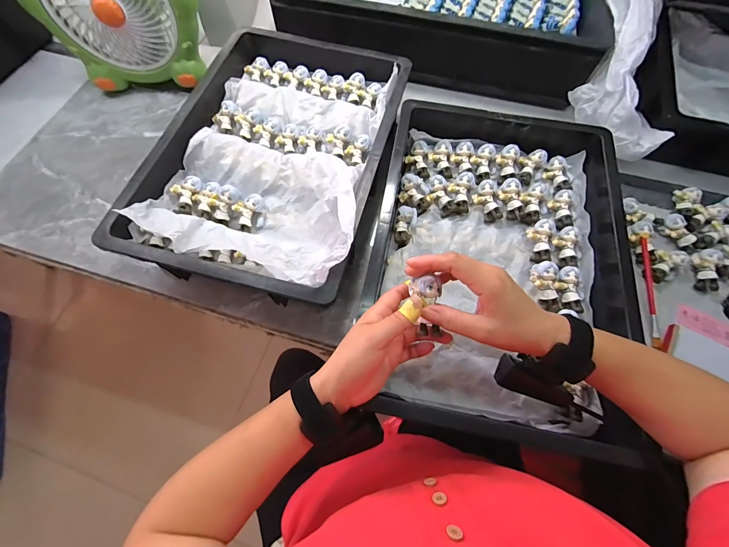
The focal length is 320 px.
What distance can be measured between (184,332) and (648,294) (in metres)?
1.779

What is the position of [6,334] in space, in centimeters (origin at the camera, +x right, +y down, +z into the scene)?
(-149.3, 25.6, 135.0)

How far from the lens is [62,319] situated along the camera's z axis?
4.243 ft

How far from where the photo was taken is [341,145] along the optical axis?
0.504 meters

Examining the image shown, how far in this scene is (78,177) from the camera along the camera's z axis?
1.772 ft

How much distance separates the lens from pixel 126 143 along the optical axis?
22.45 inches

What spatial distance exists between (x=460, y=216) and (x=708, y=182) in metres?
0.409

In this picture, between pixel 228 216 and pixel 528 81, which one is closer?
pixel 228 216

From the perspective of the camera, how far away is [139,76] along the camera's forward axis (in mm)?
582

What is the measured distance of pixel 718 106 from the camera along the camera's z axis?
52.0cm

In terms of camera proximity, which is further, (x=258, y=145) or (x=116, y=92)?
(x=116, y=92)

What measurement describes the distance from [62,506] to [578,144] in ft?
6.936

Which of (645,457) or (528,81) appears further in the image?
(528,81)

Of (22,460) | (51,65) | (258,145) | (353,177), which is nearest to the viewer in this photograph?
(353,177)

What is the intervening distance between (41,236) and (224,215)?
0.300 m

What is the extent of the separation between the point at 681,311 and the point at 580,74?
0.392m

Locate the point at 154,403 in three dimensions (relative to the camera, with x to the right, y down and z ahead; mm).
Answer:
(-1000, 618, 1545)

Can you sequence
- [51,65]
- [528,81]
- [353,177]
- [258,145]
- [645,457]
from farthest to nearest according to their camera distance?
[51,65]
[528,81]
[258,145]
[353,177]
[645,457]

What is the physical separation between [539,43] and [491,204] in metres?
0.275

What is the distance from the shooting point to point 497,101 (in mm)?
624

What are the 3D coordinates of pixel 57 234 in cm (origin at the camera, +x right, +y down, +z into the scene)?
(-47.0, -5.9, 49.6)

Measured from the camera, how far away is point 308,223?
1.519ft

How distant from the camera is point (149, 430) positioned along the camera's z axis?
152.2 centimetres
